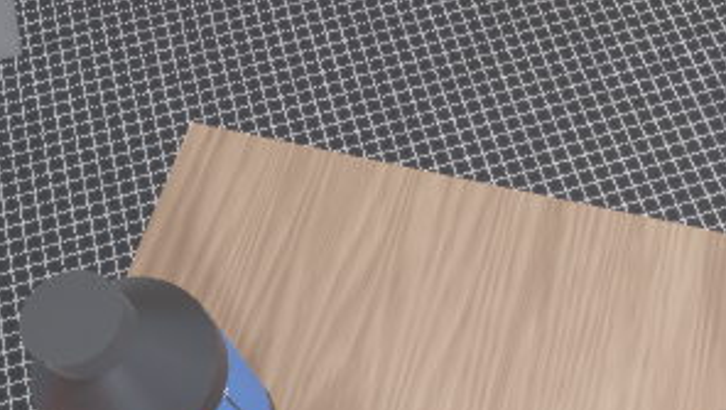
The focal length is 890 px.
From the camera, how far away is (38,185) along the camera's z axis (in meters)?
1.479

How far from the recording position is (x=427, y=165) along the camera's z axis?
1.416m

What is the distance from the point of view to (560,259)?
40.8 centimetres

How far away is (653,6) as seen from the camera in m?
1.515

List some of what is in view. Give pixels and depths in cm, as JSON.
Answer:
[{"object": "bottle", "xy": [145, 384], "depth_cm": 28.0}]

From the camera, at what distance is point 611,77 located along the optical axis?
1456mm

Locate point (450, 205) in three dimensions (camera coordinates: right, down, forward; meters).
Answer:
(0.043, 0.000, 0.428)

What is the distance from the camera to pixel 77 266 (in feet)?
4.599

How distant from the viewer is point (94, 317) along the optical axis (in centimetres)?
26.5

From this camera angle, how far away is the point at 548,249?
1.347ft

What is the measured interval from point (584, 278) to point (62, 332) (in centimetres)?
23.4

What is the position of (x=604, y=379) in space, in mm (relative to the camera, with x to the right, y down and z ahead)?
(107, 77, 378)
